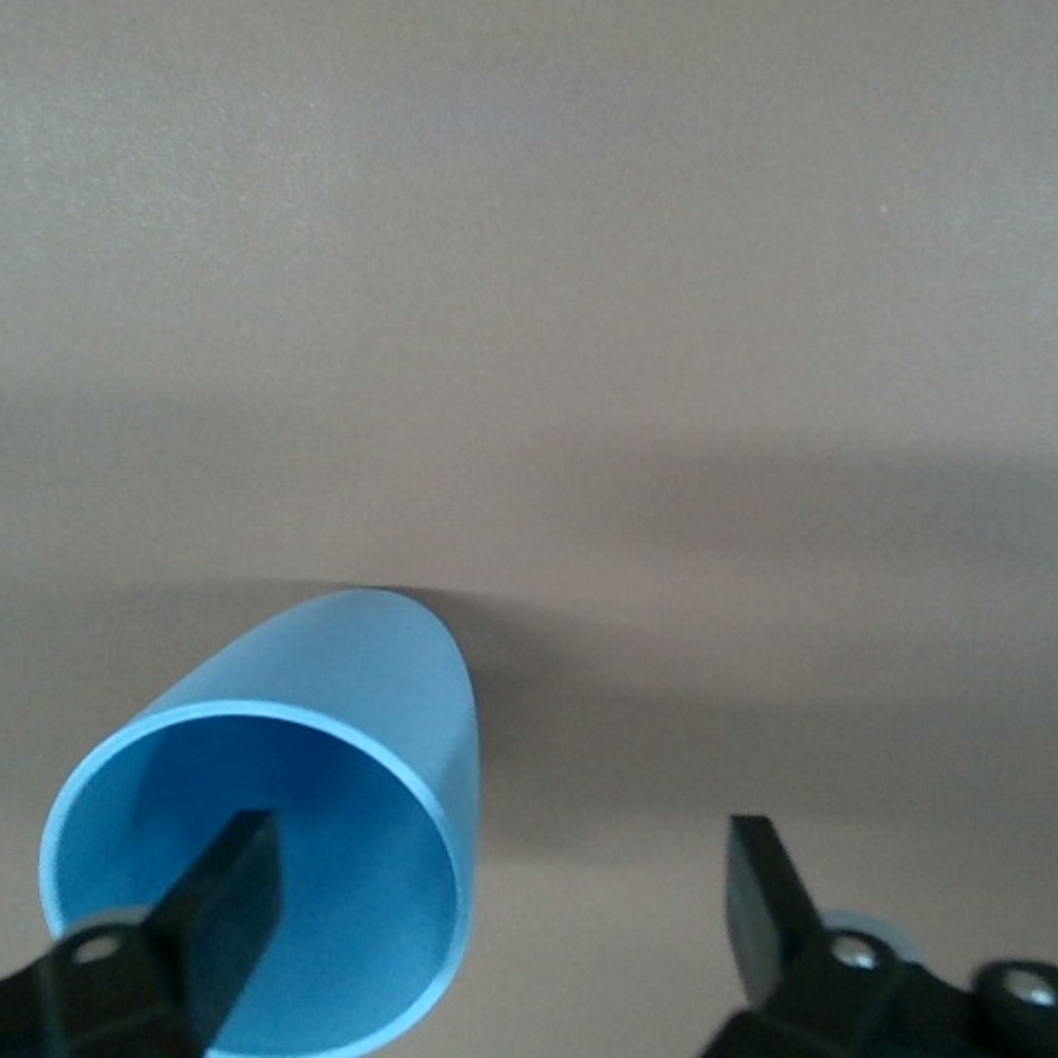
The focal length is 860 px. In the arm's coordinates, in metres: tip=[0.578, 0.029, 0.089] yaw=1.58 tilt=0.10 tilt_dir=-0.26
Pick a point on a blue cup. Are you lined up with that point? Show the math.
Blue cup: at (329, 717)
Going straight down, the gripper lands at: (536, 664)
Offset right in the picture: about -0.031 m
Offset up in the picture: about 0.029 m (measured parallel to the ground, though from here the point appears below the landing spot)
Picture right, in the arm's axes = (cos(yaw), sin(yaw)) = (cos(1.58), sin(1.58)) = (-0.009, 1.000)
Picture up, in the arm's axes = (-sin(yaw), cos(yaw)) = (-1.000, -0.009)
Move = offset right * picture right + offset up * picture up = -0.031 * (-0.009, 1.000) + 0.029 * (-1.000, -0.009) = (-0.029, -0.031) m
New position = tip + move = (0.578, 0.029) + (-0.029, -0.031) = (0.549, -0.002) m
Length of the move = sqrt((-0.029)^2 + (-0.031)^2) = 0.042 m
Lined up (within 0.02 m)? 0.042 >= 0.02, so no
